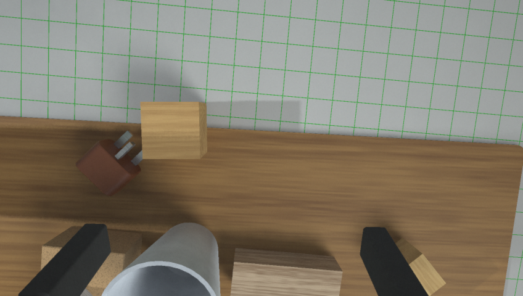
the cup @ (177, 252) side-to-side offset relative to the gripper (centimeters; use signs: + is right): -5.0
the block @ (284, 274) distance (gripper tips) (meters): 0.189
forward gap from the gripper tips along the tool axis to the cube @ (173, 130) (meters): 0.142
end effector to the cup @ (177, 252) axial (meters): 0.083
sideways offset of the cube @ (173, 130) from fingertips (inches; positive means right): -2.4
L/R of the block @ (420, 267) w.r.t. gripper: right
